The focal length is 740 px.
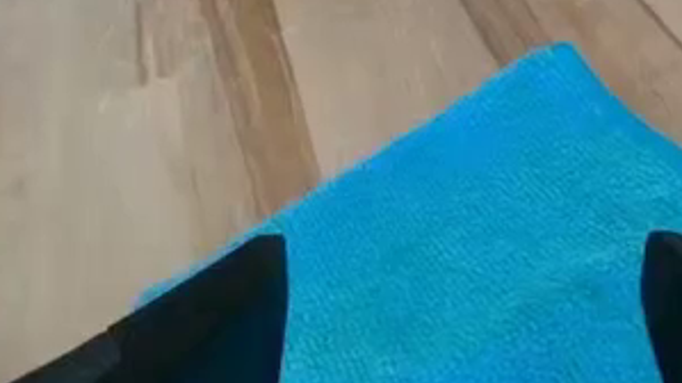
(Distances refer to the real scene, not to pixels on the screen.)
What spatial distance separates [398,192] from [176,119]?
9.8 cm

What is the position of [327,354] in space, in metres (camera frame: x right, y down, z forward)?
(-0.003, 0.041, 0.192)

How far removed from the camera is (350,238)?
213mm

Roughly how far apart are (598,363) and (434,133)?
0.291 ft

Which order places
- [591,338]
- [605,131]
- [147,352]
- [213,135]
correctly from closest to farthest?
[147,352] → [591,338] → [605,131] → [213,135]

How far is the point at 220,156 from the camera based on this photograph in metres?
0.26

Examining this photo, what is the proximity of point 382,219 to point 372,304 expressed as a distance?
27 millimetres

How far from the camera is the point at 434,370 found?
0.18 metres

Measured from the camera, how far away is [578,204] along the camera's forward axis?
19.8 cm

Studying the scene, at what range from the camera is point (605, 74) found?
0.23 meters

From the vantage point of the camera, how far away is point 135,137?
0.27m

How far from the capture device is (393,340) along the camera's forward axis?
0.623ft

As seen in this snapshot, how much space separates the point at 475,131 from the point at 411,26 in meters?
0.07

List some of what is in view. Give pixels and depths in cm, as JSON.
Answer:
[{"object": "microfiber cloth", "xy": [566, 299], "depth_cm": 18.1}]

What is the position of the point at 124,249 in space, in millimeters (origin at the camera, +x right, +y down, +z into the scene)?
(-67, 18, 240)

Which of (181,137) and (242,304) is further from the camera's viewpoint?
(181,137)

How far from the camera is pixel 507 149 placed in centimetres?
21.7

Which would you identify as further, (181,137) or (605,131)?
(181,137)
